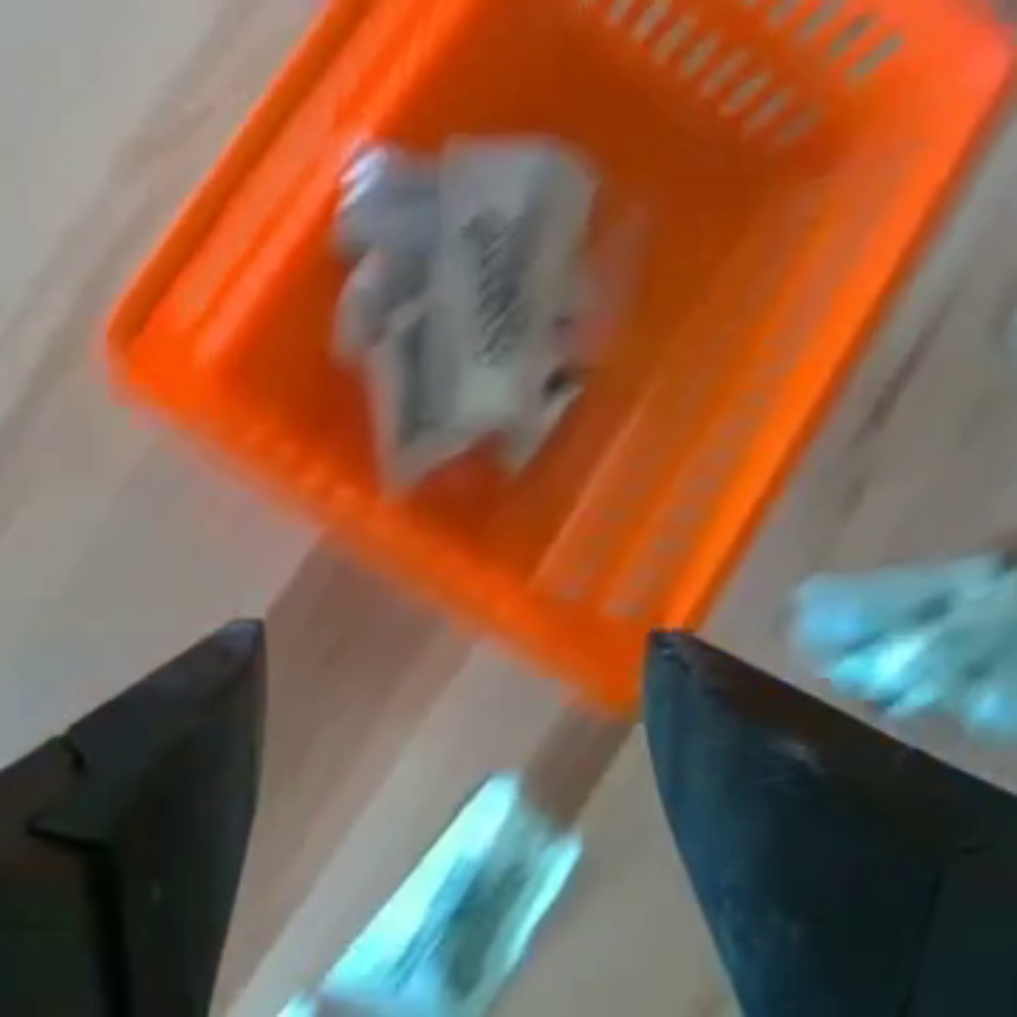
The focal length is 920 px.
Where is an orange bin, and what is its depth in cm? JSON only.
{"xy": [769, 117], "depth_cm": 21.8}
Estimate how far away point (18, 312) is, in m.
0.203
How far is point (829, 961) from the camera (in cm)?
7.0
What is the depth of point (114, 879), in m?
0.062
